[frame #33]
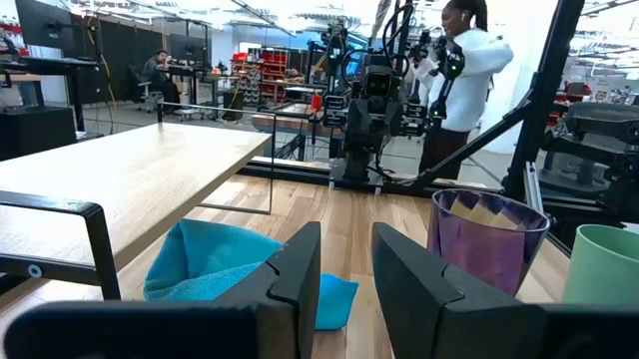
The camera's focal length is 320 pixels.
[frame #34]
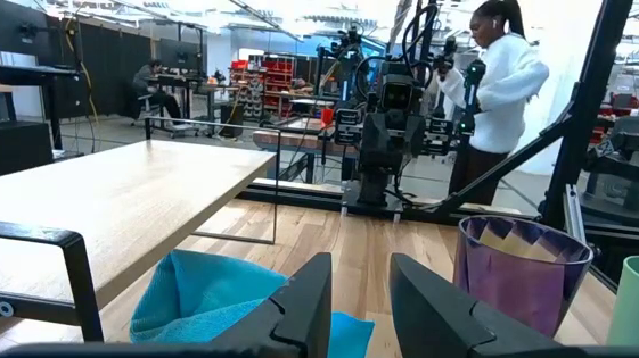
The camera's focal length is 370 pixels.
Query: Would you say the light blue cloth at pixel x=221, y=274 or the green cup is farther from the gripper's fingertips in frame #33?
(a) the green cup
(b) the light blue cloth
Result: (a)
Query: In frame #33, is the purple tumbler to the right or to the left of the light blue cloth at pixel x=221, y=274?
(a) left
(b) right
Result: (b)
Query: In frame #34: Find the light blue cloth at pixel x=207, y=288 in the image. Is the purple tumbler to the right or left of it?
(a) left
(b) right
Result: (b)
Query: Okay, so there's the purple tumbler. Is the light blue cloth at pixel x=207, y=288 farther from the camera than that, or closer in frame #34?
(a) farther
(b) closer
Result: (a)
